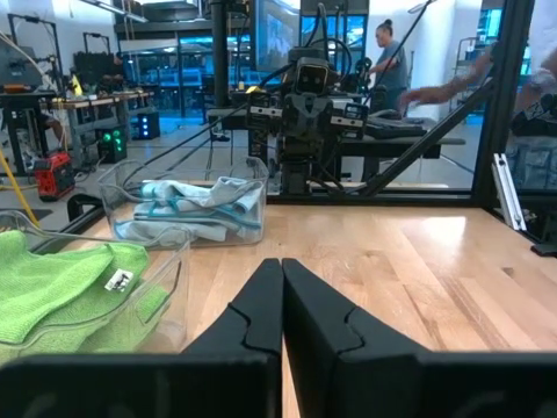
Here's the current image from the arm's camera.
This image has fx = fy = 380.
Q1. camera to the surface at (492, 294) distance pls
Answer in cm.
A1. 45.6

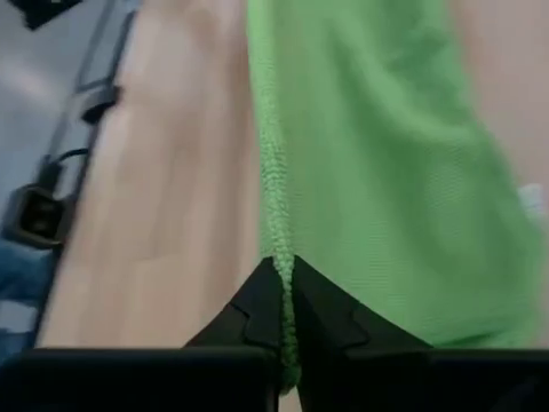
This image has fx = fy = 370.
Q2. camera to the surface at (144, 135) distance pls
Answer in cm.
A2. 33.7

